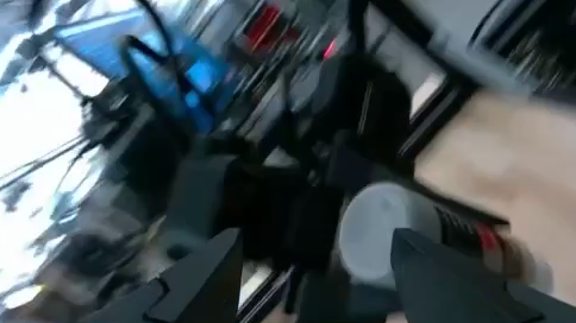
Tell me if the spot at pixel (5, 303) is nearer to the camera than 3 m.
[A] Yes [B] No
=> B
Is it the case that the spot at pixel (38, 108) is closer to the camera than the spot at pixel (233, 160)?
[A] Yes [B] No
=> B
quick check: the spot at pixel (268, 33) or the spot at pixel (220, 239) closer to cam?
[A] the spot at pixel (220, 239) [B] the spot at pixel (268, 33)
=> A
depth check: the spot at pixel (320, 32) beyond the spot at pixel (518, 106)?
[A] No [B] Yes
=> B
